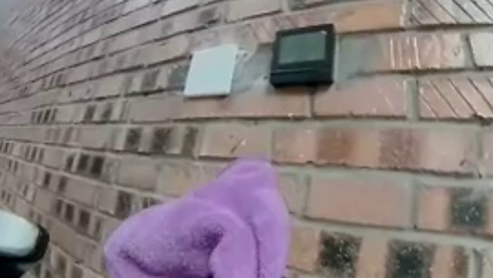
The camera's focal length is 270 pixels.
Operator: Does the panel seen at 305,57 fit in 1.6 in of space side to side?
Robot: no
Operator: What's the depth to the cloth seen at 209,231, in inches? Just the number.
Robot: 4.2
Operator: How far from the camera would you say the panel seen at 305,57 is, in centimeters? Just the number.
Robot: 36.1
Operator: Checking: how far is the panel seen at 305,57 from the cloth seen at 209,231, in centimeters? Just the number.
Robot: 30.9
